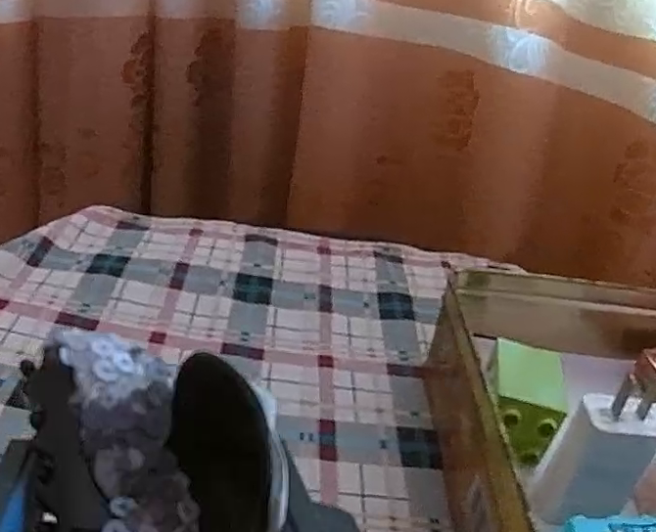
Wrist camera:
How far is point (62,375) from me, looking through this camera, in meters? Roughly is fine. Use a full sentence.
Point (62,375) appears at a camera distance of 0.10 meters.
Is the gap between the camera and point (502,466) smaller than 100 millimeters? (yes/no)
no
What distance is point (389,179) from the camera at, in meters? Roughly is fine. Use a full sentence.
Measured from the camera, point (389,179) is 0.56 meters away.
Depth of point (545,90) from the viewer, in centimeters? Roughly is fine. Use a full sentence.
Relative to the camera, point (545,90) sits at a depth of 47 centimeters.
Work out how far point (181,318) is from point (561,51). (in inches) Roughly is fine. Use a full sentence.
Measured point to point, point (181,318) and point (561,51) are 15 inches apart.
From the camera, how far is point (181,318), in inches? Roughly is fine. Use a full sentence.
The camera is separated from point (181,318) by 12 inches.
